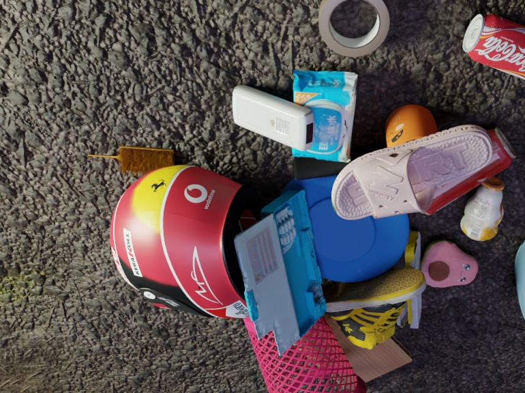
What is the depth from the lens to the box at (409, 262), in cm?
112.4
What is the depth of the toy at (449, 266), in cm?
110.8
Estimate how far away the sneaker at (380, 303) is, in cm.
109.0
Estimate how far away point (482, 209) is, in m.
0.991
